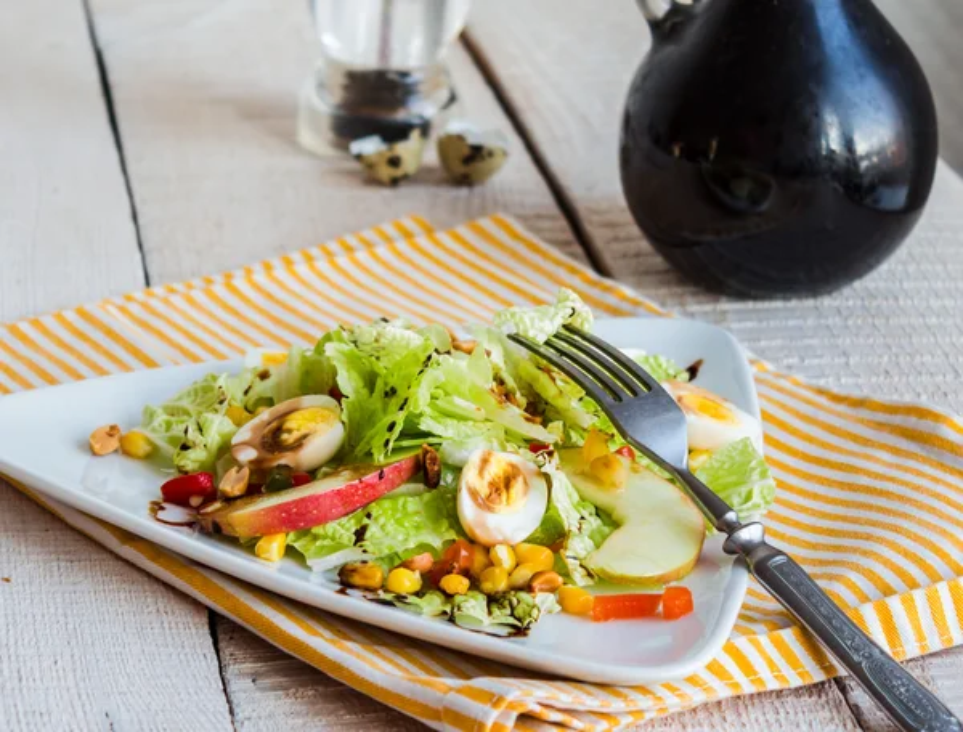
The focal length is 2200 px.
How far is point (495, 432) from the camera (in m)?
0.61
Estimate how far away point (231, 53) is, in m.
1.01
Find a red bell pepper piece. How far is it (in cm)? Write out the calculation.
Position in the image: (625, 605)
Edge pixels: (593, 610), (660, 602)
Apparent size = sqrt((660 - 593)^2 + (610 - 602)^2) = 67 px
True size ≈ 1.7 cm
Depth = focal length * true size / apparent size = 2200 * 1.7 / 67 = 55.8 cm
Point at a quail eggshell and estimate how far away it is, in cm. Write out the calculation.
Position in the image: (389, 156)
Edge pixels: (352, 154), (421, 156)
Apparent size = sqrt((421 - 352)^2 + (156 - 154)^2) = 69 px
True size ≈ 2.7 cm
Depth = focal length * true size / apparent size = 2200 * 2.7 / 69 = 86.1 cm
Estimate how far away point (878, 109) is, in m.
0.73
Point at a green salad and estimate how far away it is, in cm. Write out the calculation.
Position in the image: (448, 472)
Edge pixels: (92, 439), (766, 506)
Apparent size = sqrt((766 - 92)^2 + (506 - 439)^2) = 677 px
True size ≈ 18.4 cm
Depth = focal length * true size / apparent size = 2200 * 18.4 / 677 = 59.8 cm
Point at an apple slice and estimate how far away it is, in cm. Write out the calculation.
Position in the image: (308, 501)
Edge pixels: (201, 527), (419, 467)
Apparent size = sqrt((419 - 201)^2 + (527 - 467)^2) = 226 px
True size ≈ 5.9 cm
Depth = focal length * true size / apparent size = 2200 * 5.9 / 226 = 57.4 cm
